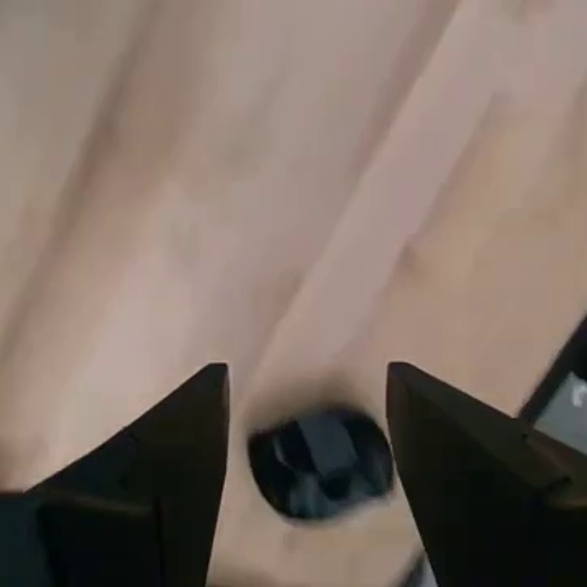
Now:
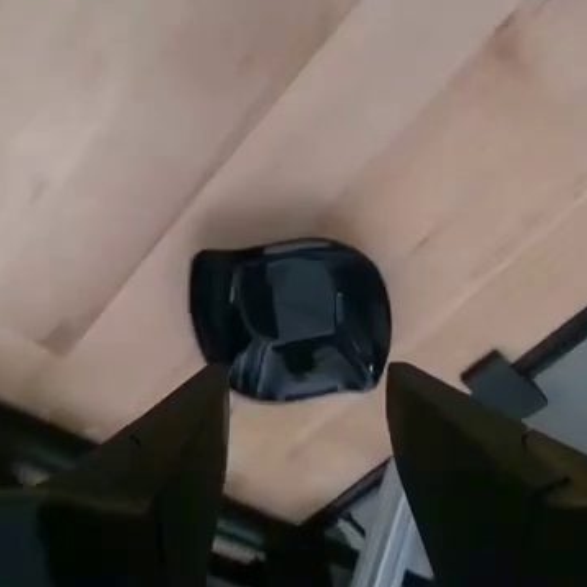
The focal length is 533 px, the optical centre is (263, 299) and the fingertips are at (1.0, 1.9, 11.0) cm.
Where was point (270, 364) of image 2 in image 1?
[314, 493]
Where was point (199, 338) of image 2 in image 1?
[264, 492]
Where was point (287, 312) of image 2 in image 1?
[320, 458]
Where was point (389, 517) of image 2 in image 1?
out of view
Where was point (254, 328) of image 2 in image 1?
[299, 469]
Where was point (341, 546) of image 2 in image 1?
out of view
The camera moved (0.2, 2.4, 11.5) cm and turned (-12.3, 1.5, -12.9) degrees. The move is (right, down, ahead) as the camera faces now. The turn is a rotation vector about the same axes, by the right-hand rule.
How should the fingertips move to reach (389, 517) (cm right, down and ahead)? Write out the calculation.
Same point in image 1: out of view, so can't triangulate
Depth by eye: about 29.9 cm
Right of the camera = (x - centre x) * depth / focal length = (389 - 263) * 29.9 / 533 = 7.1 cm
Down from the camera = (y - centre y) * depth / focal length = (517 - 299) * 29.9 / 533 = 12.2 cm
Offset = (right, down, depth) - fingertips = (7.1, 12.2, 29.9) - (1.0, 1.9, 11.0) = (6.1, 10.3, 18.9) cm
Would the fingertips close on that exact spot? no
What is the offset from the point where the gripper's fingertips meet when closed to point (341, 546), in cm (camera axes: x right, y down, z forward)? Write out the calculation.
Same point in image 1: out of view, so can't triangulate
Depth by eye: about 31.4 cm
Right of the camera: about 4.7 cm
Down from the camera: about 14.7 cm
Offset = (right, down, depth) - fingertips = (4.7, 14.7, 31.4) - (1.0, 1.9, 11.0) = (3.7, 12.8, 20.4) cm
Would the fingertips close on that exact spot? no
